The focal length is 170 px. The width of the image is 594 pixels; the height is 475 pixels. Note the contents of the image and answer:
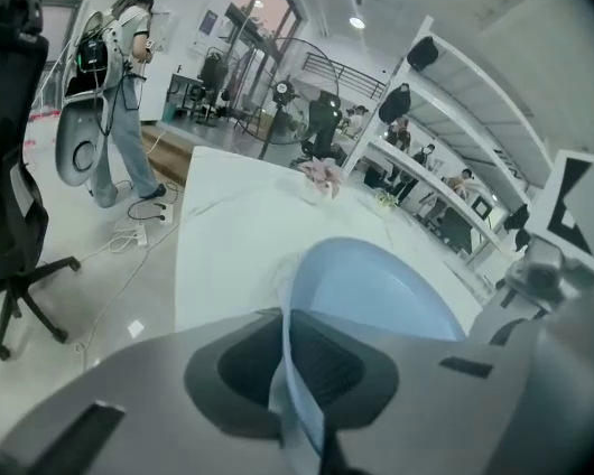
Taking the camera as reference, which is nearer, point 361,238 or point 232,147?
point 361,238

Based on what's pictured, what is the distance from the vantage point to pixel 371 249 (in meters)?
0.211

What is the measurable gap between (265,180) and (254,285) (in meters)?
0.220

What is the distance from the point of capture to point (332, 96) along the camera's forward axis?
1607 millimetres

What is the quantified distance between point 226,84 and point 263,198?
437.5cm

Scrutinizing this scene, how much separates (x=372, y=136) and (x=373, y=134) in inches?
0.40

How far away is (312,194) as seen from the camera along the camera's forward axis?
0.301m

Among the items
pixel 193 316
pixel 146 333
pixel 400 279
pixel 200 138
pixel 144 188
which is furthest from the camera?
pixel 200 138

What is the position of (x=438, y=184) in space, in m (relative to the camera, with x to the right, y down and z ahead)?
(0.932, -0.336, 0.903)

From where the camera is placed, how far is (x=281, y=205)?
263 millimetres

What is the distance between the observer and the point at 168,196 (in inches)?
46.05

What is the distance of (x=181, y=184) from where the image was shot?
1313 millimetres

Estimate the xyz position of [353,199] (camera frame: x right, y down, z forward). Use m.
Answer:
(0.168, -0.110, 0.482)

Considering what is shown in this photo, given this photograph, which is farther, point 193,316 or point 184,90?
point 184,90

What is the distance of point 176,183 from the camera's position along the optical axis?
51.86 inches

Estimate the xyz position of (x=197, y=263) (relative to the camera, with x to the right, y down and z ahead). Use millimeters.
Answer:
(-79, 22, 122)

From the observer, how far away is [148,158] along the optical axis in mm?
1236

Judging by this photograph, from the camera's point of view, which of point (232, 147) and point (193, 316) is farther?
point (232, 147)

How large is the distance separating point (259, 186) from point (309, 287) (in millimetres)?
194

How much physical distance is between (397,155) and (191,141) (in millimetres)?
2198

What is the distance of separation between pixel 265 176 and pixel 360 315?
28.3cm

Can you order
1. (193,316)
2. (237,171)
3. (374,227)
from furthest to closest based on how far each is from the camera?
(374,227)
(237,171)
(193,316)

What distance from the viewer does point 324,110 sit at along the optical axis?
171.2 centimetres
